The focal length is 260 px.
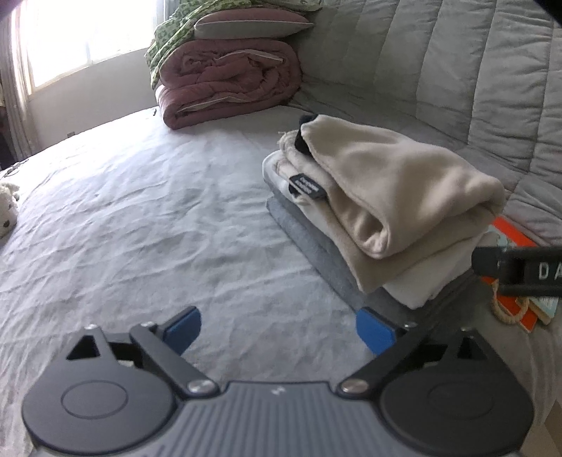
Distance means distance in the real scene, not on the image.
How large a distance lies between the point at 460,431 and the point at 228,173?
48.5 centimetres

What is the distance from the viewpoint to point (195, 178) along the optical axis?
0.47 metres

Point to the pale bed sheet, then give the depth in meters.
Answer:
(158,218), 0.378 meters

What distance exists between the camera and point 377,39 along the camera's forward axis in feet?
1.61

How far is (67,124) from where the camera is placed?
1.64 metres

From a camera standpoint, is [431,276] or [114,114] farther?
[114,114]

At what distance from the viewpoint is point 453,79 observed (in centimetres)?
35.5

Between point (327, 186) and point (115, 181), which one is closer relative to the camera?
point (327, 186)

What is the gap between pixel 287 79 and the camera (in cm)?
83.3

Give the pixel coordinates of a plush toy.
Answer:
(7,211)

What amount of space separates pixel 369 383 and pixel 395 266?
12.8 centimetres

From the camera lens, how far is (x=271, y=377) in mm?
198

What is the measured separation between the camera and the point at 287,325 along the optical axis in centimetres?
23.7

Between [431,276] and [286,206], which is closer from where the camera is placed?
[431,276]

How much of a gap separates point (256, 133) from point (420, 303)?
0.59 meters

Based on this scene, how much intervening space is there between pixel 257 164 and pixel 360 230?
1.198 ft

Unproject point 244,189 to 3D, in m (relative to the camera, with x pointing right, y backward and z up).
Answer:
(-0.054, -0.425, 0.097)

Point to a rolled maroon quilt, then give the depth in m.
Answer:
[228,84], 0.772 m

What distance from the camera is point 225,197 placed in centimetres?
41.1

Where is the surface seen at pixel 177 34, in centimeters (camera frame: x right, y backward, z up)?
(-35.7, -65.1, 75.5)
